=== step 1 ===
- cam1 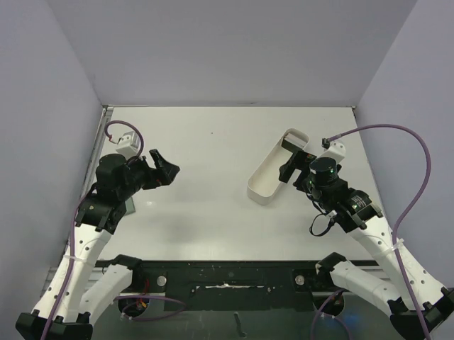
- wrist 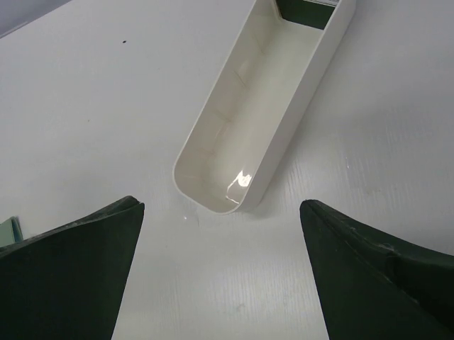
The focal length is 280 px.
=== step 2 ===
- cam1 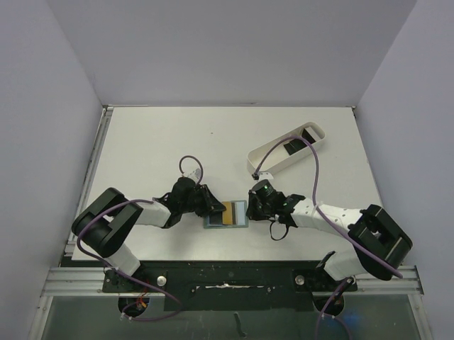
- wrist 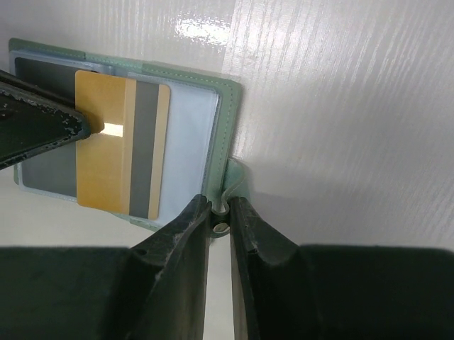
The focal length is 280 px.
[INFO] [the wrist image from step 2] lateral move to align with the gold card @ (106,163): 2.8 inches to the left
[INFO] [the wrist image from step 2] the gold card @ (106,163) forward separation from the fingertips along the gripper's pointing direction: 1.2 inches
